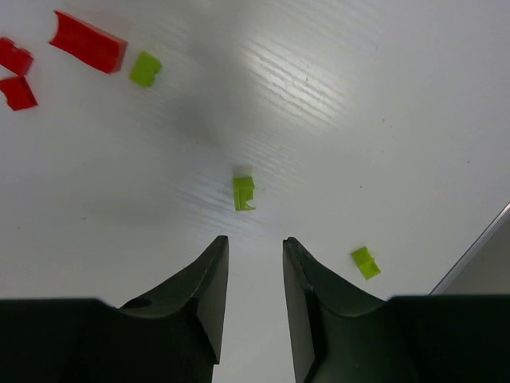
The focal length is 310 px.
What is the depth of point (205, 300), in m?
0.086
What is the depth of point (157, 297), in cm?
7.7
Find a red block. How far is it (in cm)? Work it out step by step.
Position in the image: (98, 48)
Edge pixels: (78, 58), (93, 26)
Apparent size = sqrt((93 - 78)^2 + (58 - 26)^2) = 35 px
Real size: about 1.7 cm
Distance from the camera = focal length * real size / apparent size = 310 * 1.7 / 35 = 15.1 cm
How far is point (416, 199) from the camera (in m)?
0.224
